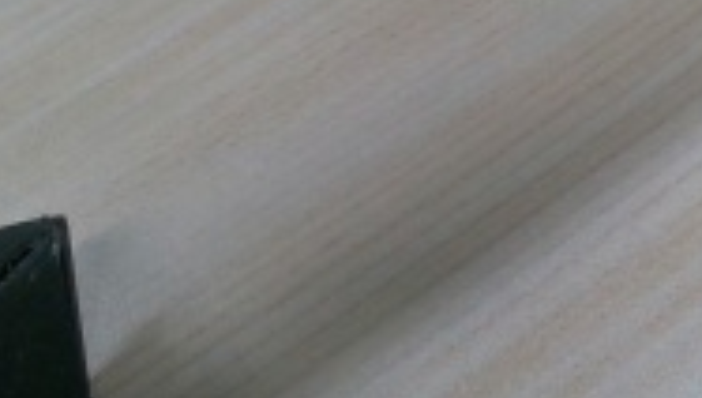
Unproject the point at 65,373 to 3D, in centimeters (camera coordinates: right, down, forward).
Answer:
(-3.0, 1.8, 8.7)

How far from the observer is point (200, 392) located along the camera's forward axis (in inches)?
4.12

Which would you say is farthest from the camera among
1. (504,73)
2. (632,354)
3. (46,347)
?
(504,73)

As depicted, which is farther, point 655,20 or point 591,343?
point 655,20

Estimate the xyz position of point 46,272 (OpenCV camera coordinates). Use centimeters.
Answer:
(-3.0, 0.7, 8.2)

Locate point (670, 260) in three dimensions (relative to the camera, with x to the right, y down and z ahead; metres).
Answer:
(0.044, 0.008, 0.109)

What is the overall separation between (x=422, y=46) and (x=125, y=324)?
0.060 m

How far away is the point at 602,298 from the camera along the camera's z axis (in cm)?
10.7

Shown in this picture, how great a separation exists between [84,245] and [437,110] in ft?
0.176

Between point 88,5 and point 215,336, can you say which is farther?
point 88,5

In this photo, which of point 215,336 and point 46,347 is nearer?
point 46,347

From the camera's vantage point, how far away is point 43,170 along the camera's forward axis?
0.394ft

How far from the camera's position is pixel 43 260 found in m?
0.082

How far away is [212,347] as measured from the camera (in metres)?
0.107

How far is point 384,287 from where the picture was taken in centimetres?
10.9

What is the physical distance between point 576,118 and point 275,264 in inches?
1.93

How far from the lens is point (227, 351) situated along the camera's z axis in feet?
0.351

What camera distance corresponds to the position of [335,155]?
11.9 cm

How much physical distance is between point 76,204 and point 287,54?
38 millimetres

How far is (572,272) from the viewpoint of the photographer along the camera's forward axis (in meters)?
0.109

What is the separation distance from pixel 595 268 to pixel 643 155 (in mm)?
20

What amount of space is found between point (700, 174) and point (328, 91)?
56 millimetres

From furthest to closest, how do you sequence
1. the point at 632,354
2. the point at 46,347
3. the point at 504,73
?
the point at 504,73 → the point at 632,354 → the point at 46,347
